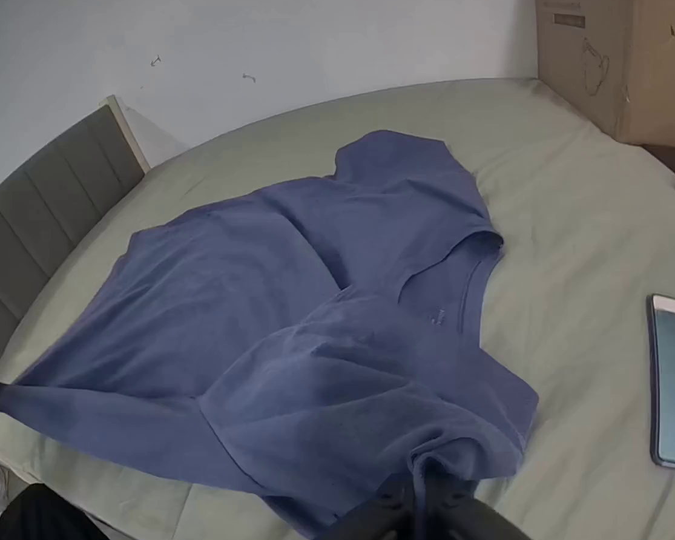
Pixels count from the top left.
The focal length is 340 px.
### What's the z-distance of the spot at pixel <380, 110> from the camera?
Somewhere near 31.9 inches.

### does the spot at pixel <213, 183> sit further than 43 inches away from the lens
no

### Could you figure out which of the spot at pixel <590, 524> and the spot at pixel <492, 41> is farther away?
The spot at pixel <492, 41>, by depth.

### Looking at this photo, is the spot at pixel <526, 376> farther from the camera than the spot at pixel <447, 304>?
no

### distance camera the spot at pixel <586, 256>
10.6 inches.

